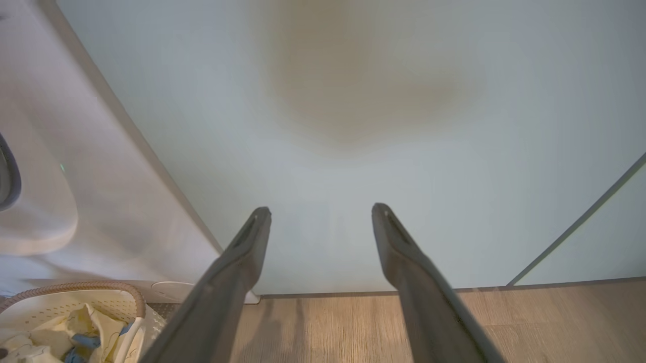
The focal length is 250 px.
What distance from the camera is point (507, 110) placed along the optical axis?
0.166 meters

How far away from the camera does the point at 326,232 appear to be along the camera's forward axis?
275 mm

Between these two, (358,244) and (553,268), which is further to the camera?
(553,268)

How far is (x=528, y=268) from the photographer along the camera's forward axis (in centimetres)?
35.0

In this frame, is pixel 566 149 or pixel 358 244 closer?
pixel 566 149

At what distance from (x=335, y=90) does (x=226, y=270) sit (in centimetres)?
12.5

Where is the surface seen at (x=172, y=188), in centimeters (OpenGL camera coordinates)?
(-13.7, -0.6, -22.4)

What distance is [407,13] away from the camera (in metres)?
0.126

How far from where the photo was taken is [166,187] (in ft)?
0.729

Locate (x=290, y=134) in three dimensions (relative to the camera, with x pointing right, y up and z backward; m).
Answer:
(-0.023, 0.035, -0.181)

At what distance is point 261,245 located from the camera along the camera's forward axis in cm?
8.9

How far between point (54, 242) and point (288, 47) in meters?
0.419

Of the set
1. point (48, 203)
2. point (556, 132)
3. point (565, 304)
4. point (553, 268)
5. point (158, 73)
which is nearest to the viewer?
point (158, 73)

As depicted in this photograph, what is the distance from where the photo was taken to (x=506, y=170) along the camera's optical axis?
208 mm

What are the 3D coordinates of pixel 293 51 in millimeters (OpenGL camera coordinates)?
(-16, 75, -140)

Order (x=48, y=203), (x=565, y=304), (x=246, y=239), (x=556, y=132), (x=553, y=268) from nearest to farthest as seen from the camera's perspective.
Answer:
(x=246, y=239) < (x=556, y=132) < (x=48, y=203) < (x=553, y=268) < (x=565, y=304)

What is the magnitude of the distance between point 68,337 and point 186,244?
0.289 meters

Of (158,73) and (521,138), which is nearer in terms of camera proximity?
(158,73)

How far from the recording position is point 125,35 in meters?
0.132

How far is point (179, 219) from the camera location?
0.258 meters

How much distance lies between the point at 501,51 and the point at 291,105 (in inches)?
5.10

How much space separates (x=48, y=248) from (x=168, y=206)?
0.817 ft

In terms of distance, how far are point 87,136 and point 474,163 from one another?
0.307 meters
